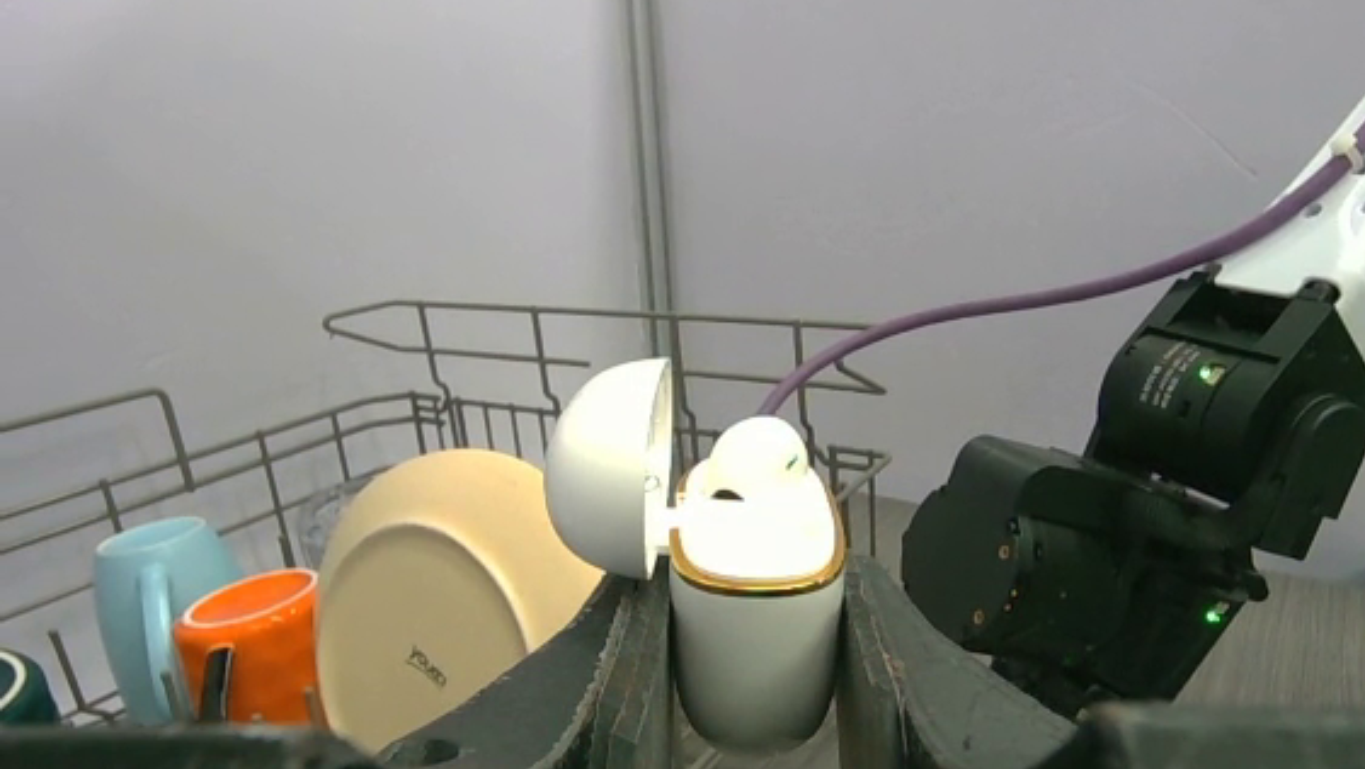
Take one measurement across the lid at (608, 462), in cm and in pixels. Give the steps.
True span ≈ 2.6 cm
Opposite edges: (605, 568), (611, 369)
Apparent span = sqrt((611 - 605)^2 + (568 - 369)^2) = 199 px
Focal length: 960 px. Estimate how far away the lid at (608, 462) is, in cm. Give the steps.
Distance = focal length * true span / apparent span = 960 * 2.6 / 199 = 12.5 cm
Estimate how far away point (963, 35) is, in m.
0.819
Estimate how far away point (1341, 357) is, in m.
0.308
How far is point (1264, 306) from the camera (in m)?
0.321
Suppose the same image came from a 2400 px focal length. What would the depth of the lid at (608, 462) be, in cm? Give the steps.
Distance = focal length * true span / apparent span = 2400 * 2.6 / 199 = 31.4 cm
